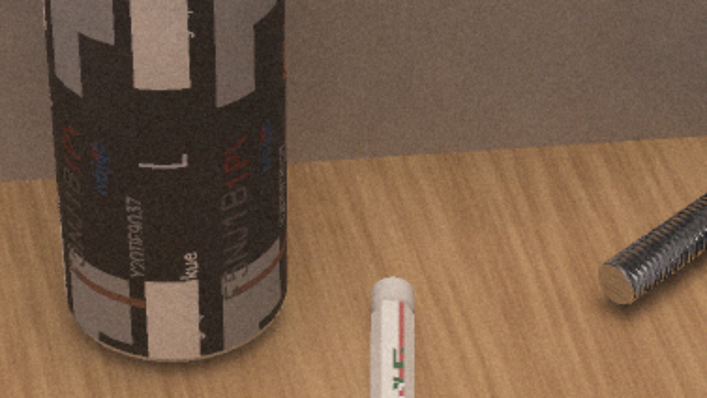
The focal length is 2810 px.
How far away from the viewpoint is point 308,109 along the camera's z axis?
2.338ft

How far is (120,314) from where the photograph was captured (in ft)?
2.147

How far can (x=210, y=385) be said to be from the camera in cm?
66.0

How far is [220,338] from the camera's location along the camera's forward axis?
65.9 centimetres

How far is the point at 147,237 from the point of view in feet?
2.088

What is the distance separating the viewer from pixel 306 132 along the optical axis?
717 millimetres

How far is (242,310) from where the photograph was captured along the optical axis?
2.159 feet

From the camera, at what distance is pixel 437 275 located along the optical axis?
2.266 feet
